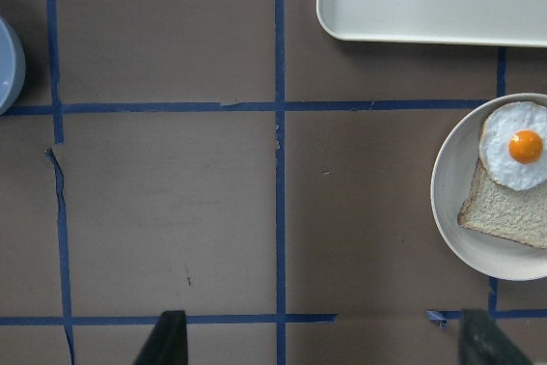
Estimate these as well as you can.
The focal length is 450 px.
the plate located at column 495, row 256 sideways distance from gripper ... Right: 21.5 centimetres.
jaw tip to the bread located at column 527, row 216 distance ... 40.2 centimetres.
fingertips to the plate located at column 495, row 256 along approach axis ... 32.1 centimetres.
